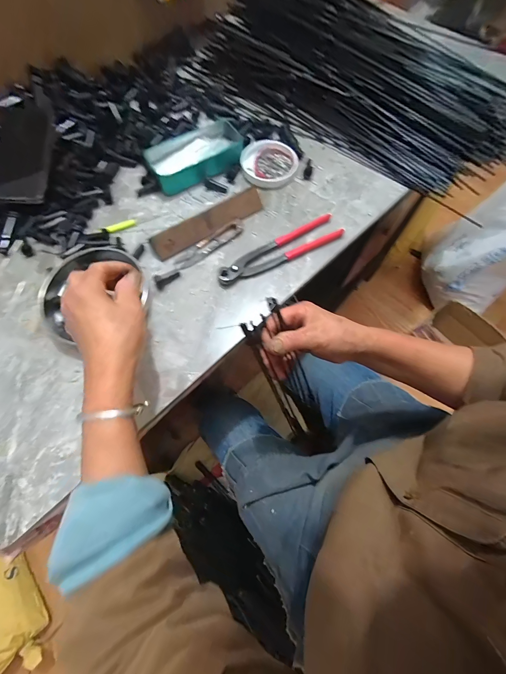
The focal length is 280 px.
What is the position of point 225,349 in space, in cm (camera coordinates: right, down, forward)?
(-3.7, 1.8, 37.1)

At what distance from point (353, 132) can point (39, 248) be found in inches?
21.94

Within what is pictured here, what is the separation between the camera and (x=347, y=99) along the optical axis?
1.724 feet

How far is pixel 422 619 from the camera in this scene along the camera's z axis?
152mm

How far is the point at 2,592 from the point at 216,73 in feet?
4.935

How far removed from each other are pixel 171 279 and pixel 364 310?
110.6 cm

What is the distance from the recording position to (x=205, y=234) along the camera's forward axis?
17.00 inches

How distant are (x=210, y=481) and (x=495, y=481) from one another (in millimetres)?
957

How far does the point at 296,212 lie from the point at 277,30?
0.373 m

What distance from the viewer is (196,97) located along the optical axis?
0.558m

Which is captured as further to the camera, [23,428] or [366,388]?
[366,388]

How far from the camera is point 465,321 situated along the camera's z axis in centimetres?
115.1

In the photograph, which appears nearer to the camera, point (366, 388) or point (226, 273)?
point (226, 273)

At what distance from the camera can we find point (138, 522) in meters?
0.210

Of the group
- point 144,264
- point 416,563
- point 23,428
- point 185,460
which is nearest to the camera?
point 416,563

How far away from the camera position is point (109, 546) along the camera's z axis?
192 mm

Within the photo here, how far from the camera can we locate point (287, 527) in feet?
1.437

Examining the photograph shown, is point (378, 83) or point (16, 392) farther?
point (378, 83)

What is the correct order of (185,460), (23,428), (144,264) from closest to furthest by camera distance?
(23,428) → (144,264) → (185,460)

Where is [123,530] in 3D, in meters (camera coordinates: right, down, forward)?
(-0.097, 0.146, 0.201)

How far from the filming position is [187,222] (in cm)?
41.4

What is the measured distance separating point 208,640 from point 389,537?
14.2 centimetres

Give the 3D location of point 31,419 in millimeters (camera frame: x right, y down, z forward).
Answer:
(-271, 102, 332)
